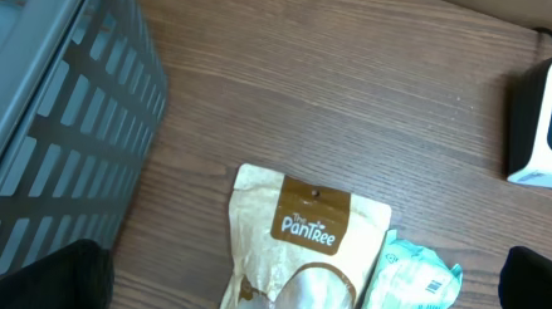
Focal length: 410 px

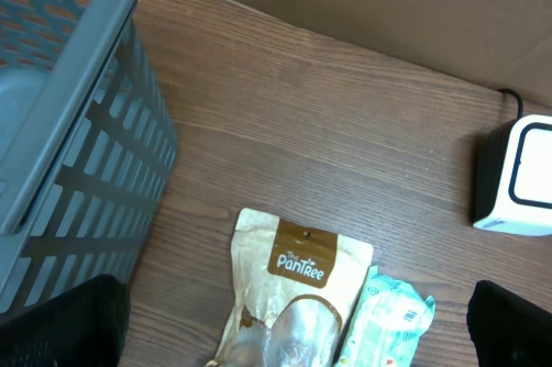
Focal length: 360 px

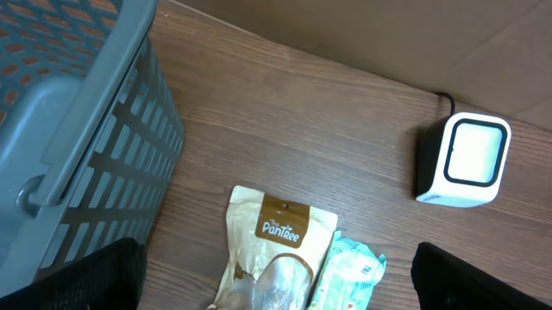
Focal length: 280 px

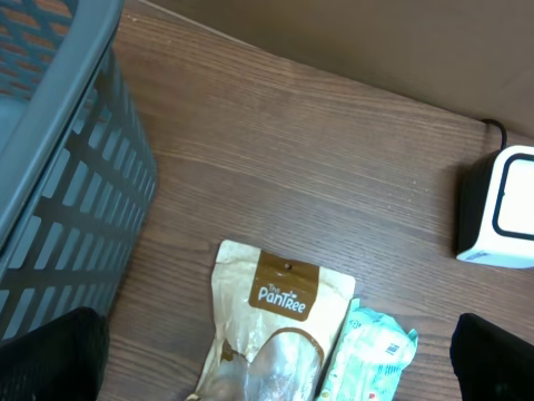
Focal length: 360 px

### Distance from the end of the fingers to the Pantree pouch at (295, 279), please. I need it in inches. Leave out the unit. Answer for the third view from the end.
10.9

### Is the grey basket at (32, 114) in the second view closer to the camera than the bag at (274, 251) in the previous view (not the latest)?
yep

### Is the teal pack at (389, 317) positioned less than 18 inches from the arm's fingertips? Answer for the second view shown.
yep

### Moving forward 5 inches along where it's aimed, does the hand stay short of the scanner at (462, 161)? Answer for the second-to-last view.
yep

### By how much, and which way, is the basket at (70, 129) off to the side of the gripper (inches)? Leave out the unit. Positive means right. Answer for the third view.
-3.8

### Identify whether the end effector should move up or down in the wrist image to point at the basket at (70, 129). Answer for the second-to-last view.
up

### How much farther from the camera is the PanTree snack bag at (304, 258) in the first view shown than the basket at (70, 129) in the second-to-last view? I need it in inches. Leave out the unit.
9.0

